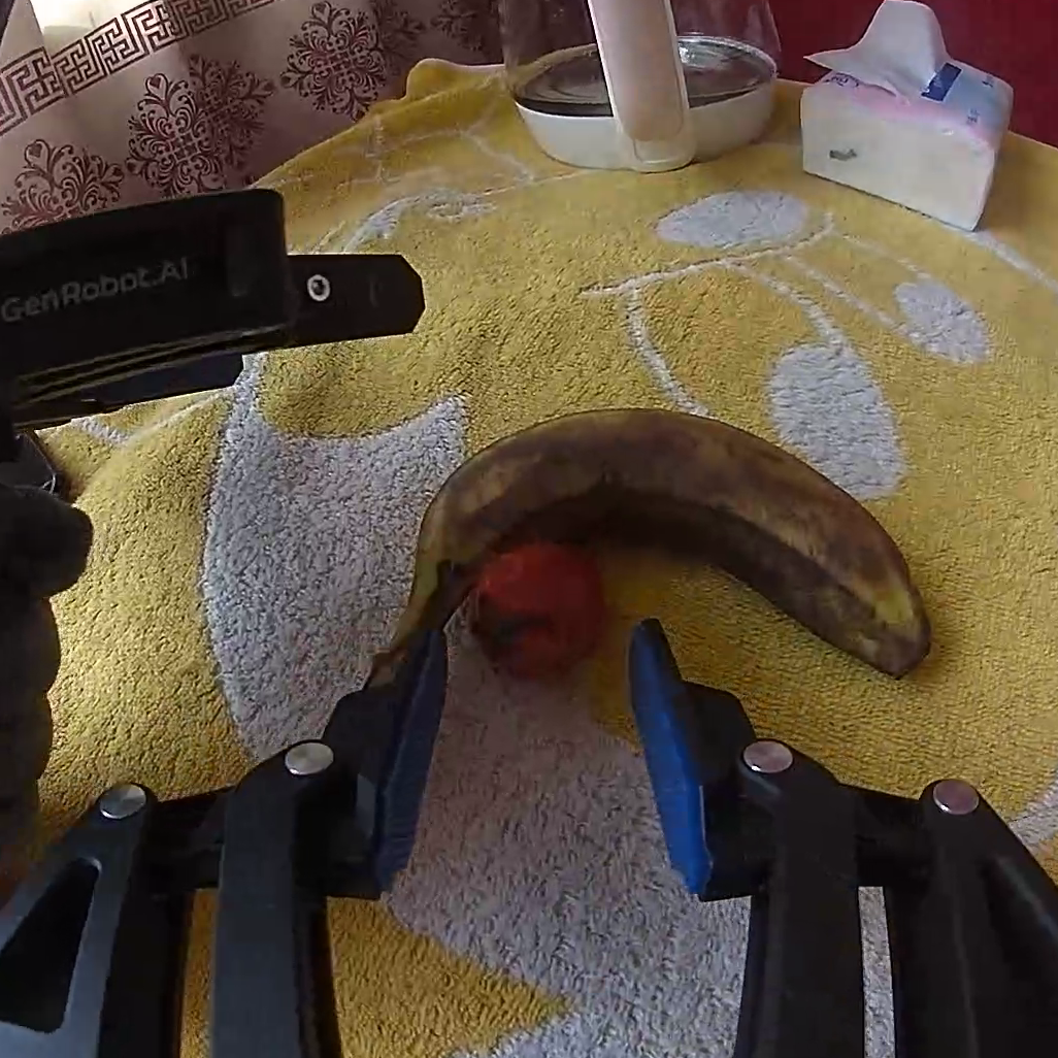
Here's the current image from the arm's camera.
Tell me the distance between the camera and the banana.

5.2 inches.

What is the depth value of the small red tomato-like fruit?

That's 5.1 inches.

What's the minimum gripper opening that fits around the small red tomato-like fruit?

I'd put it at 1.1 inches.

